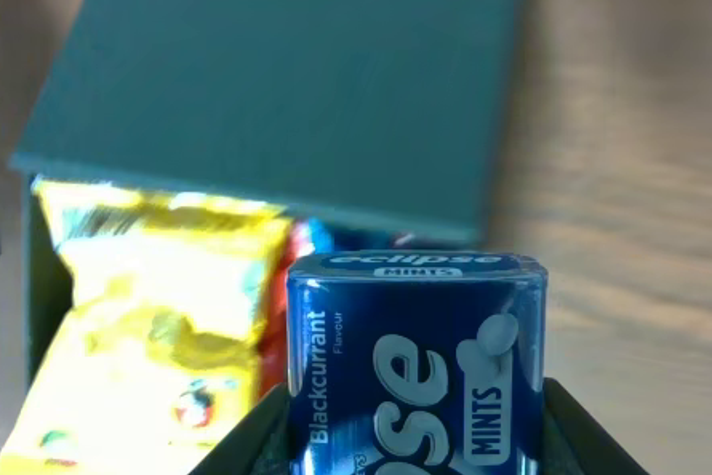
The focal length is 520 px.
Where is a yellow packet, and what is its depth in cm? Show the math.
Position in the image: (143, 394)
Edge pixels: (50, 348), (257, 389)
Size in the image = √((257 - 50)² + (389 - 348)²) = 211 px
Real size ≈ 9.6 cm
Distance = focal length × real size / size in the image = 520 × 9.6 / 211 = 23.7 cm
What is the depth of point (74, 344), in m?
0.24
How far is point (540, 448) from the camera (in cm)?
7.9
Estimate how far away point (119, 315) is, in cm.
23.9
